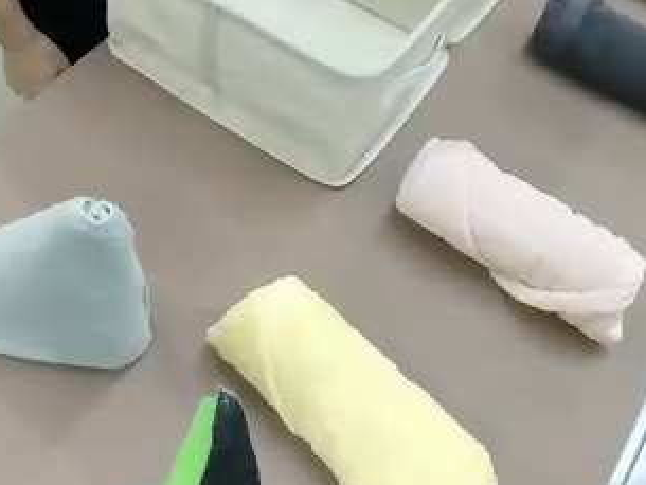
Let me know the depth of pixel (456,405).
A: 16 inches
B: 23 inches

B: 23 inches

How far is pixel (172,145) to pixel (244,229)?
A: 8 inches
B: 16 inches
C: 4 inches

C: 4 inches

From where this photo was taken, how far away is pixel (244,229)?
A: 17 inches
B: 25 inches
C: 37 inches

B: 25 inches

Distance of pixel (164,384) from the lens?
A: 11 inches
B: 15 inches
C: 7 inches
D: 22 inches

D: 22 inches

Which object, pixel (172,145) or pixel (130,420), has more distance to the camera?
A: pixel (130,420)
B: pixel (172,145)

B: pixel (172,145)

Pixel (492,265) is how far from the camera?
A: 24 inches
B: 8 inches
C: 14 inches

A: 24 inches

